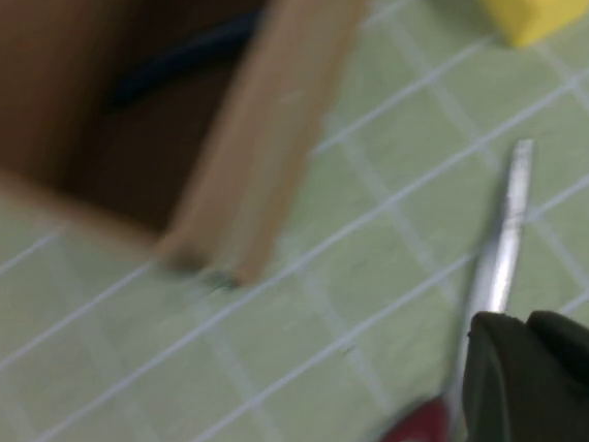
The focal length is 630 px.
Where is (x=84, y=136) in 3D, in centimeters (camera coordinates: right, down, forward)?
(-10.1, -4.0, 30.0)

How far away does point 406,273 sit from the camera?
0.278 meters

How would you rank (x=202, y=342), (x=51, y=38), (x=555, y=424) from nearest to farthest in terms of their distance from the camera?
1. (x=555, y=424)
2. (x=51, y=38)
3. (x=202, y=342)

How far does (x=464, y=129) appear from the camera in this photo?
290 mm

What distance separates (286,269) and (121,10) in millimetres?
143

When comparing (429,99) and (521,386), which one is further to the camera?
(429,99)

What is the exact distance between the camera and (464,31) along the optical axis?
30.0 centimetres

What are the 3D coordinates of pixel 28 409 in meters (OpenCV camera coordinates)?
(-0.124, 0.088, 0.289)

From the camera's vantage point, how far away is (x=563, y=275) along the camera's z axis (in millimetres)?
268

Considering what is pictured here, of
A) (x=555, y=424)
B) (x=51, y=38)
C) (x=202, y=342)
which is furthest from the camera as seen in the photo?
(x=202, y=342)

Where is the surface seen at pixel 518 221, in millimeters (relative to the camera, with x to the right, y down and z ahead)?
(96, 0, 274)

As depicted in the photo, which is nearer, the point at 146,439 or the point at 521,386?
the point at 521,386

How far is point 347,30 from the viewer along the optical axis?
273mm

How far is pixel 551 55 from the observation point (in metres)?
0.292

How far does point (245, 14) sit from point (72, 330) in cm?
17.5

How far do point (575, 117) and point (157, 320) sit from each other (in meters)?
0.209

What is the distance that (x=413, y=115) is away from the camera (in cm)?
29.4

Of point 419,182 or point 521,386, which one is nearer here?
point 521,386

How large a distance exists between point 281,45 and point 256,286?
0.132 metres

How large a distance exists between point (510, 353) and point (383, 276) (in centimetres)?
18.7

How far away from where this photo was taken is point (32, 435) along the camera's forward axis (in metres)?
0.286

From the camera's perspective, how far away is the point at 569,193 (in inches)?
10.87

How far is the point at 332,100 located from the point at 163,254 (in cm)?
15.8
